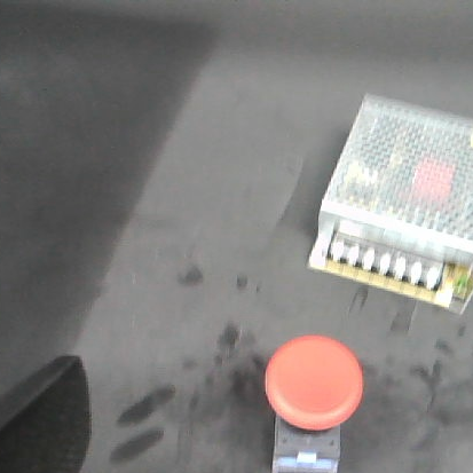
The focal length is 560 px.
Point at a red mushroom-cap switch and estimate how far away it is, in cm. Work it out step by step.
Pixel: (314, 380)
Opposite edges: (266, 383), (362, 383)
Size in pixels = 362 - 266 = 96 px
Physical size ≈ 3.8 cm
Distance = focal length × physical size / size in pixels = 560 × 3.8 / 96 = 22.2 cm
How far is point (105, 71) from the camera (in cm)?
45.6
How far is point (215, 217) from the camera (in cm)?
37.0
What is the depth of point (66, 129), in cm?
41.2
